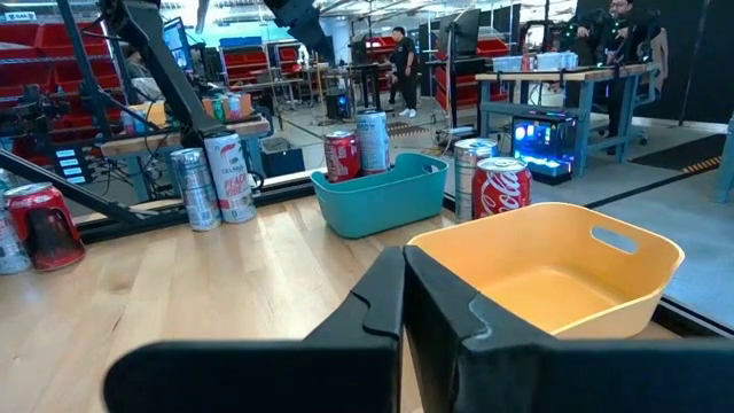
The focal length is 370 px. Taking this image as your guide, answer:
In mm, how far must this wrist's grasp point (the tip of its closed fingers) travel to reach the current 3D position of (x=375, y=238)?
444

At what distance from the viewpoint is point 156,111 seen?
214.7 cm

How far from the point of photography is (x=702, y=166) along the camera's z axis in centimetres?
308.8

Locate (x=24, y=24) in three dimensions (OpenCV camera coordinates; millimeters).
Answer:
(-3179, -1669, 3445)

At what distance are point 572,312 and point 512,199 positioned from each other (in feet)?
0.416

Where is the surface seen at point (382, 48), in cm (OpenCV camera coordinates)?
(21.2, -208.3, 497.9)

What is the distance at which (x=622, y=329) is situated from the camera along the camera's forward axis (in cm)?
28.6

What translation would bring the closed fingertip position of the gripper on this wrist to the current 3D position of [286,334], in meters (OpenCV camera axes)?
(-0.091, 0.111, 0.262)

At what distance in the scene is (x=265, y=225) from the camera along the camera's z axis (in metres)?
0.646

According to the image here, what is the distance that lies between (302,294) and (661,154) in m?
4.244

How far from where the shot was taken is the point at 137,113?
212.7cm

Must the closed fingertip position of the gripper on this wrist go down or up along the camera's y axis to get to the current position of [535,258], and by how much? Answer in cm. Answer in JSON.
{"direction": "down", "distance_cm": 4.1}

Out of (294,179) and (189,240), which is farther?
(294,179)

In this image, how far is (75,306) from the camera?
1.499 ft

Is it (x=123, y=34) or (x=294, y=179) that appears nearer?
(x=123, y=34)

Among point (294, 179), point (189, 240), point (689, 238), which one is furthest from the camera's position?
point (689, 238)

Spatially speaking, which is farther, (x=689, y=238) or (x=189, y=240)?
(x=689, y=238)

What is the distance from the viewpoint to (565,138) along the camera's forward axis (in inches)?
121.59

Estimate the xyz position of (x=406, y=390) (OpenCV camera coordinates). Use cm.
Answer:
(3.2, 14.7, 29.4)

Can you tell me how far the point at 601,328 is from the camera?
0.907 ft

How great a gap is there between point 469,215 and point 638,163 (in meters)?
3.700

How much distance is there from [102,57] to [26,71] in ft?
2.421

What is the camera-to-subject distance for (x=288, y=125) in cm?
500.6

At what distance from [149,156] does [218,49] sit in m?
3.175

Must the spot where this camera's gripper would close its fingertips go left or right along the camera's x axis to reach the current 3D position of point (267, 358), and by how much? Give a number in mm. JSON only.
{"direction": "left", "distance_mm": 20}

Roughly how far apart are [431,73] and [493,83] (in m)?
1.101

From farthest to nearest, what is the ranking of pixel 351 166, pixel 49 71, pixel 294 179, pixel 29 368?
pixel 49 71 > pixel 294 179 > pixel 351 166 > pixel 29 368
